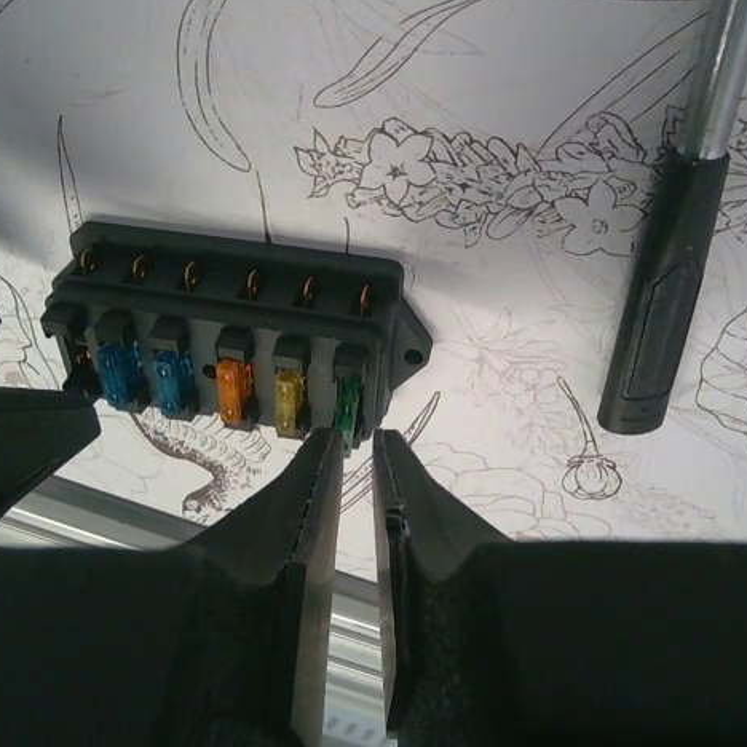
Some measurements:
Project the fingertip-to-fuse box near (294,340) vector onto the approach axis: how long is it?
~0.025 m.
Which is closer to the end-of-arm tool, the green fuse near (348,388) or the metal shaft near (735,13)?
The green fuse.
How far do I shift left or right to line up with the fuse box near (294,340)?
Left 0.012 m.
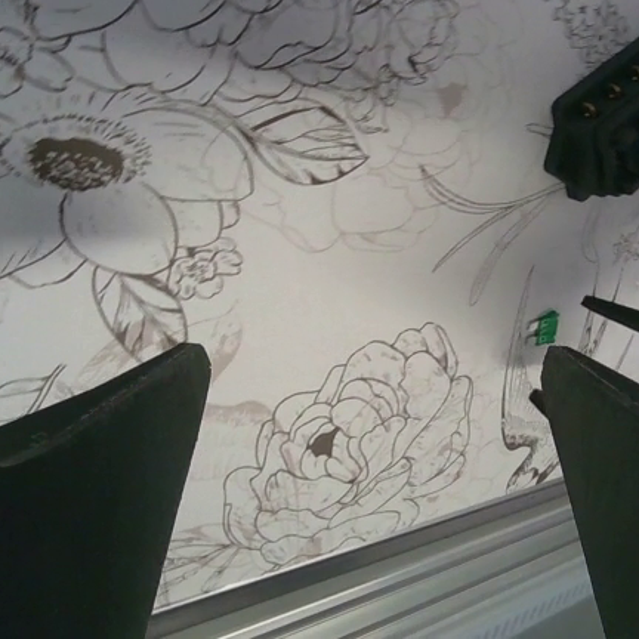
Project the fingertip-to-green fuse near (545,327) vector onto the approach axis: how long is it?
~0.100 m.
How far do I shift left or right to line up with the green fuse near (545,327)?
Right 0.095 m.
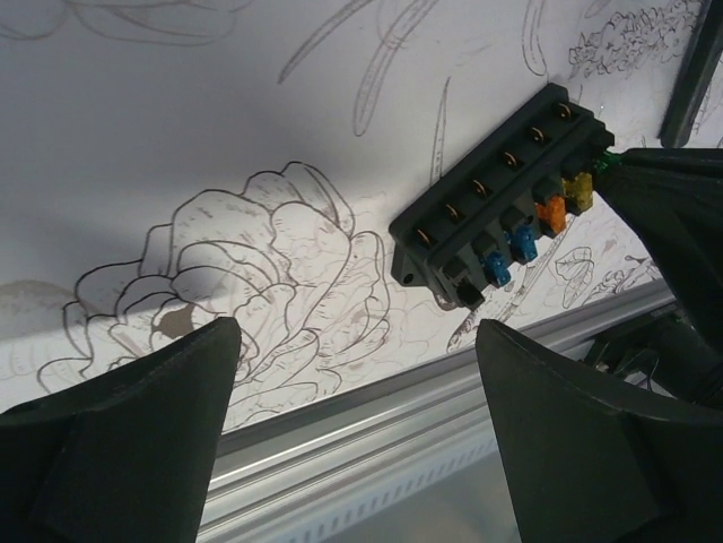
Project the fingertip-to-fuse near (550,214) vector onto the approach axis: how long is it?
~0.052 m.
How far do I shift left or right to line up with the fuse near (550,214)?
Right 0.083 m.
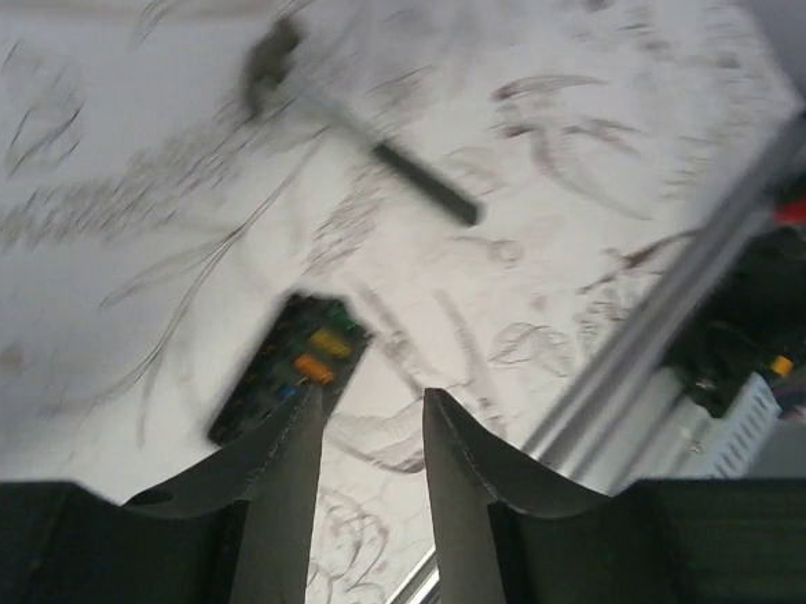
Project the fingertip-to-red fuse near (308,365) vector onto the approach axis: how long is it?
~0.076 m.
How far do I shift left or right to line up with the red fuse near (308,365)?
Left 0.028 m.
